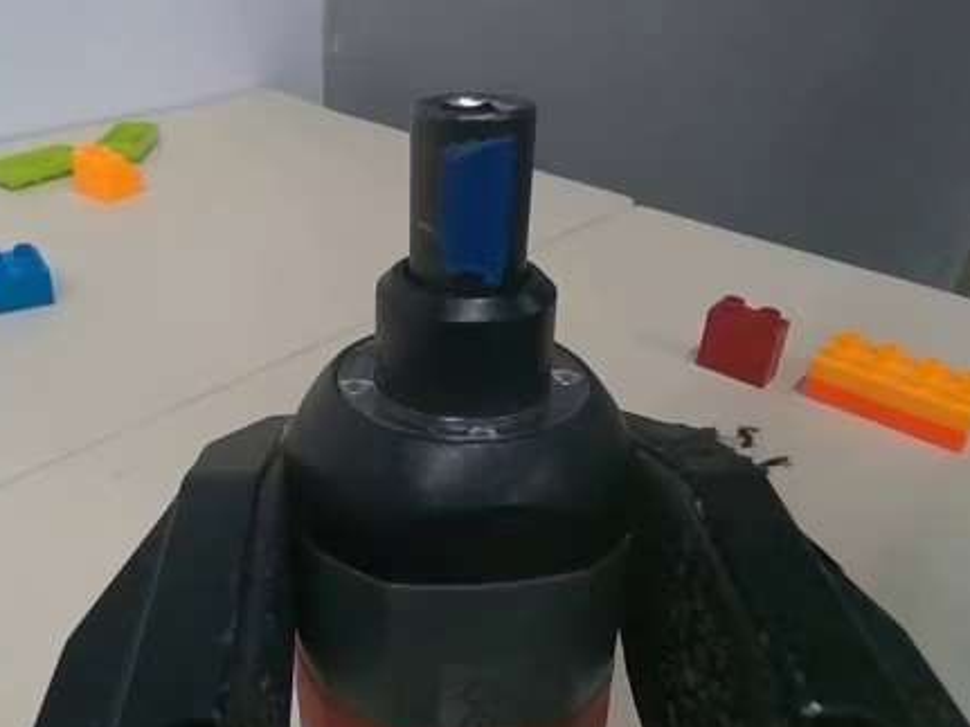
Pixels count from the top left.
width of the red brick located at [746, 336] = 3 centimeters
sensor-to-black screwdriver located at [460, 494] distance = 7 centimeters
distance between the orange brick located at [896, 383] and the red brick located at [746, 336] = 6 centimeters
